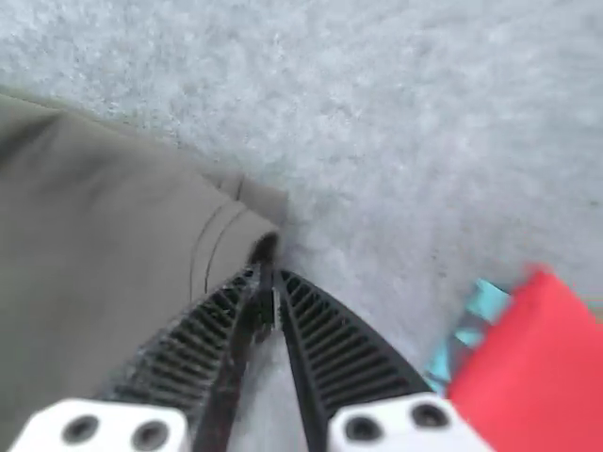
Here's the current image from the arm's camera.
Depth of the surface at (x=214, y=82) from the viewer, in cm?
17.6 cm
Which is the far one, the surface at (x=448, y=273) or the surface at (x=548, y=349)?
the surface at (x=448, y=273)
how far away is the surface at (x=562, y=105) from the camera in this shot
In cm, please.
18.8 cm
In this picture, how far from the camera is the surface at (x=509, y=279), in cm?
19.4 cm
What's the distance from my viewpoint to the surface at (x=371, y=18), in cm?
17.9 cm
